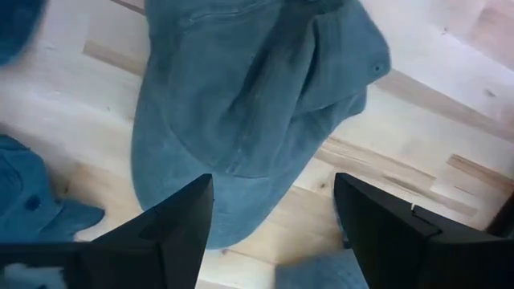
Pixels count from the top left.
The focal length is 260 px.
How much further along its pointing direction must the tool tip go to reach the level of the grey hat at (x=263, y=67) (cm)? No need to be exact. Leave out the unit.
Answer: 10
How much further along its pointing direction must the tool tip go to reach the level of the cloth at (x=40, y=220) (cm)? No need to be exact. Leave out the unit.
Answer: 6
lateral offset of the cloth at (x=40, y=220) from the gripper fingers (cm)? No need to be exact. Leave out the unit. Positive means right.
Answer: -17
How much higher or lower than the tool line is the grey hat at (x=263, y=67), as seen by the wrist camera (cm)? No need to be exact. Leave out the unit. Use signs: + is down.
Answer: -4
Tell me the up/down offset of the cloth at (x=40, y=220) relative to the end effector's line of sight in the wrist image. (Unit: cm) No need to be exact. Leave out the unit. Positive means down.
Answer: 6
